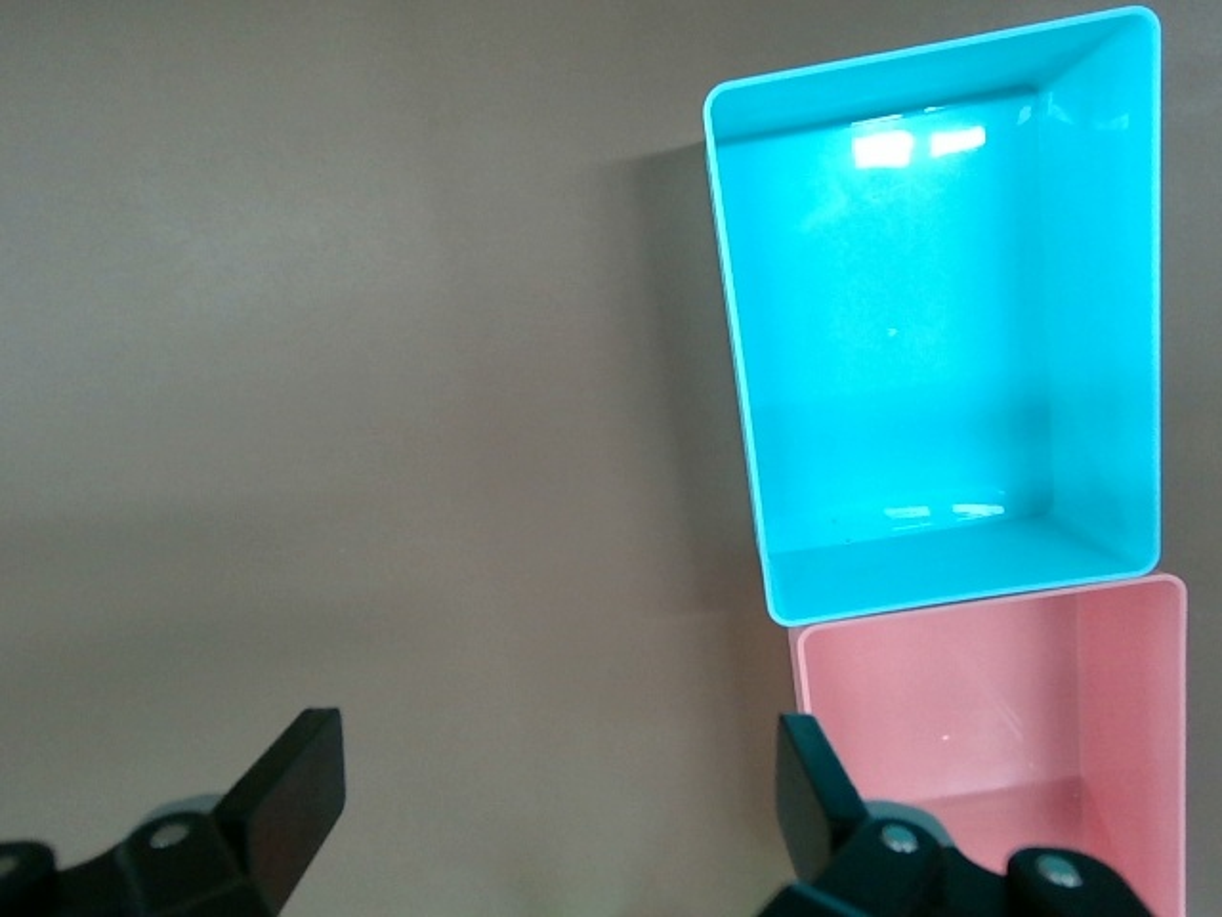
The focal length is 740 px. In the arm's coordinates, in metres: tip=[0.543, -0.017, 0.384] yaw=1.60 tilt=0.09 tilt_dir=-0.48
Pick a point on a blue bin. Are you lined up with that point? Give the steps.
Blue bin: pixel (1125, 287)
Spot straight below the gripper: (619, 440)
Offset right in the picture ~ 0.304 m
Offset up in the picture ~ 0.102 m
Picture right, in the arm's axes = (cos(yaw), sin(yaw)) = (cos(1.60), sin(1.60)) = (-0.029, 1.000)
Picture up, in the arm's axes = (-sin(yaw), cos(yaw)) = (-1.000, -0.029)
Move = offset right * picture right + offset up * picture up = 0.304 * (-0.029, 1.000) + 0.102 * (-1.000, -0.029) = (-0.111, 0.301) m
Goal = tip + move = (0.543, -0.017) + (-0.111, 0.301) = (0.432, 0.284) m
Distance to move = sqrt((-0.111)**2 + 0.301**2) = 0.321 m
Lined up (within 0.02 m)? 0.321 >= 0.02, so no
